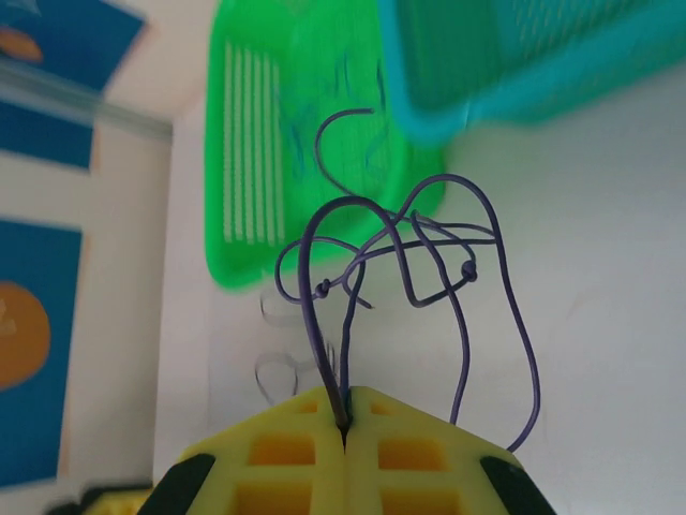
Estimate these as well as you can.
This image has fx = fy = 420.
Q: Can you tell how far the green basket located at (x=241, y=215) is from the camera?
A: 17.8 in, roughly.
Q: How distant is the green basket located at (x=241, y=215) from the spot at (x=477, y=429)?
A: That's roughly 12.0 in.
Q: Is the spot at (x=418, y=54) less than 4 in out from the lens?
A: nope
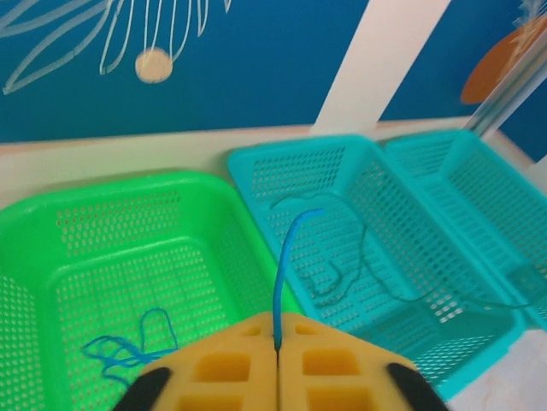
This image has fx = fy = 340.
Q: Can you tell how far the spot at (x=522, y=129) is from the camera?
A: 24.4 in, roughly.
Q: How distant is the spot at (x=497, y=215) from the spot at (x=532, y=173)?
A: That's roughly 3.8 in.
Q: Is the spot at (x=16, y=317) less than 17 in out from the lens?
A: yep
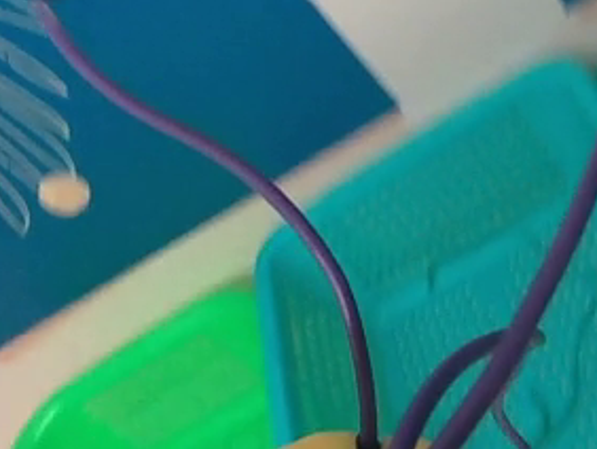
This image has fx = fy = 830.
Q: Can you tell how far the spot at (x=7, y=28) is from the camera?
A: 19.5 in, roughly.
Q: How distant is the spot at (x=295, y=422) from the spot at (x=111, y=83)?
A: That's roughly 9.3 in.
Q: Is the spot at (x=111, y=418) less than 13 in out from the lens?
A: nope
